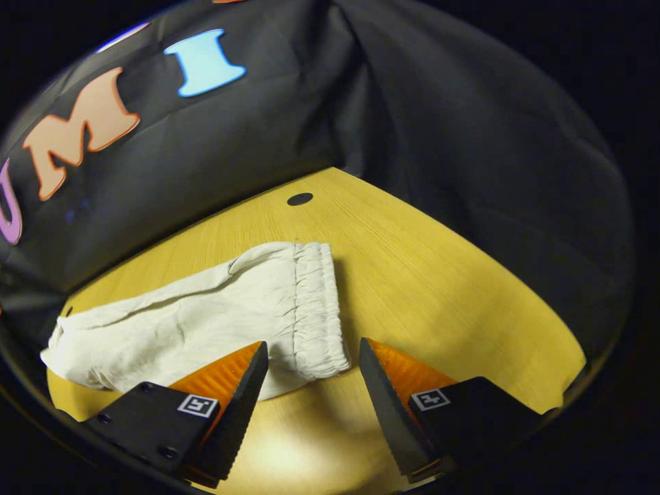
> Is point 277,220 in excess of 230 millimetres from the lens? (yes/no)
Yes
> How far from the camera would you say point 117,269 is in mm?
Estimated at 397 millimetres.
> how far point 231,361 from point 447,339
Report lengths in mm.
Close to 160 millimetres.
